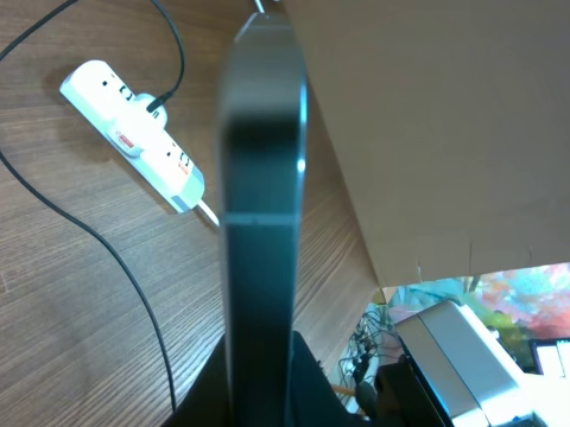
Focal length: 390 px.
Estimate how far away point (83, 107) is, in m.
0.42
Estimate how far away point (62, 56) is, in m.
0.42
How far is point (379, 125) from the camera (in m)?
0.85
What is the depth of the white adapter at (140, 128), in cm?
45.0
